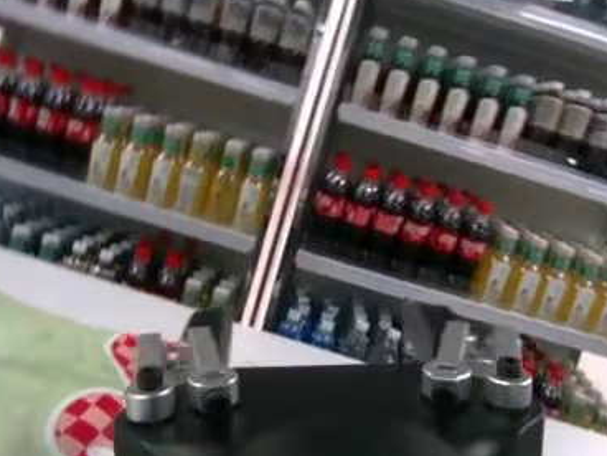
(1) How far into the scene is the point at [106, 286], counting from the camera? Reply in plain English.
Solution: The camera is separated from the point at [106, 286] by 0.47 m.
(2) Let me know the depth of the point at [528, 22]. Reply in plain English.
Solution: From the viewpoint of this photo, the point at [528, 22] is 1.27 m away.
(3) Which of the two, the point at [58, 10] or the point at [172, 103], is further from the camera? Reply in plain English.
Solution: When the point at [58, 10] and the point at [172, 103] are compared by camera distance, the farther is the point at [172, 103].
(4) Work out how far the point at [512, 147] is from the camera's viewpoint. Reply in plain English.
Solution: The z-distance from the camera to the point at [512, 147] is 1.29 m.
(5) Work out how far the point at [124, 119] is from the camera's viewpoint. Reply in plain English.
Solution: From the viewpoint of this photo, the point at [124, 119] is 1.33 m away.
